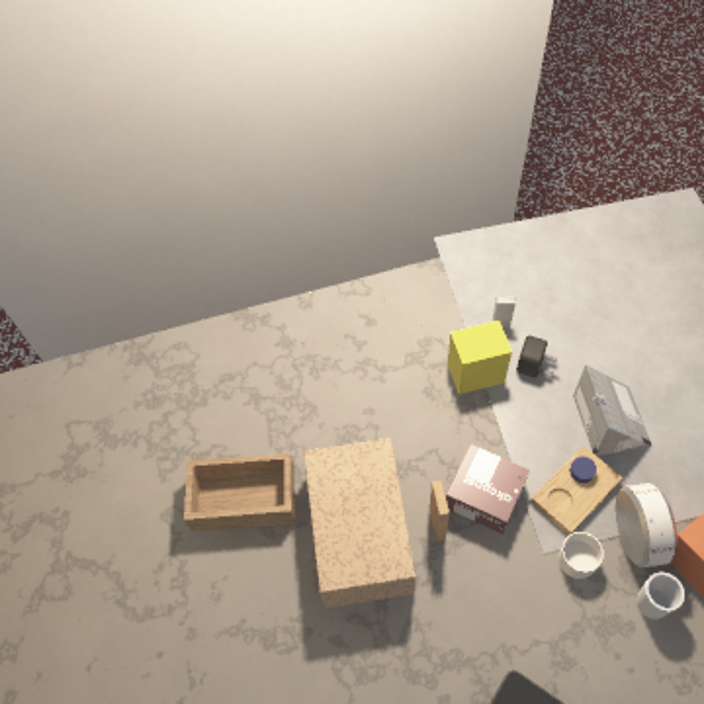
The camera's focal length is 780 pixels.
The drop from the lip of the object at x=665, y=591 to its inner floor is 4 centimetres.
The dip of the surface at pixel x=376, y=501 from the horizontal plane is 0°.
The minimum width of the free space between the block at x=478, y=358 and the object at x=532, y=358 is 2 centimetres.
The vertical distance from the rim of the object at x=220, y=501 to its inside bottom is 3 centimetres.
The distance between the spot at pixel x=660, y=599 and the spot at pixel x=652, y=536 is 9 centimetres.
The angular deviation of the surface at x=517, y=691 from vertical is 90°.
